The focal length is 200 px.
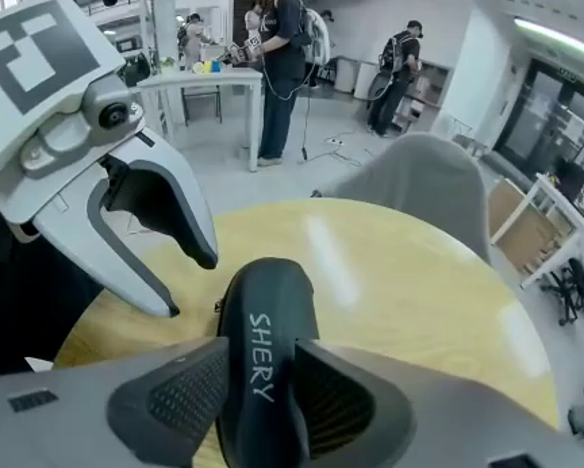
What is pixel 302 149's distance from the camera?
2.221 metres

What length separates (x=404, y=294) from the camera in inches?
8.48

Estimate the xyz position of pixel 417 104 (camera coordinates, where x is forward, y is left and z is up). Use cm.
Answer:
(272.3, -201.6, 201.4)

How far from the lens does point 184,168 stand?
0.138 meters

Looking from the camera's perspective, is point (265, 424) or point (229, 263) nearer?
point (265, 424)

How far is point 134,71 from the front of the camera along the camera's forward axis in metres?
1.482

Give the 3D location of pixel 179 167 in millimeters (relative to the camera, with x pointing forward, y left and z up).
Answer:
(134, 83, 51)

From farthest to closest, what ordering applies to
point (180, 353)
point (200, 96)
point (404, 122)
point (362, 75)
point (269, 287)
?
point (362, 75) > point (404, 122) > point (200, 96) > point (269, 287) > point (180, 353)

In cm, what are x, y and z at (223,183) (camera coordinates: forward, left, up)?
(163.5, 57.2, 43.6)

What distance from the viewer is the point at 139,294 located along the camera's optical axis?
9.5 cm

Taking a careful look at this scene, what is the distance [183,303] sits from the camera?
169 mm

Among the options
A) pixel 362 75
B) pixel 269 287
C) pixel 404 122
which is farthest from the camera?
pixel 362 75

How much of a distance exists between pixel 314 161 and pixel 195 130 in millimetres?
1626

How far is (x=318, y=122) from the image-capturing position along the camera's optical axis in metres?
2.989

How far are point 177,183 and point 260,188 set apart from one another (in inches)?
61.43

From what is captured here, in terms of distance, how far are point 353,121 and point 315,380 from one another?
4.057m

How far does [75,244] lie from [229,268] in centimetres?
14.6

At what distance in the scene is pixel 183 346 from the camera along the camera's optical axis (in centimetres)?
8.5

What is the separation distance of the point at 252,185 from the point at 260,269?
1.596m

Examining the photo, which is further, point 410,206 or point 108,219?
point 108,219

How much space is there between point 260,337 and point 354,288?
134 mm

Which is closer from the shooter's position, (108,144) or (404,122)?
(108,144)

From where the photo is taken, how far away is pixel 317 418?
8.1 centimetres
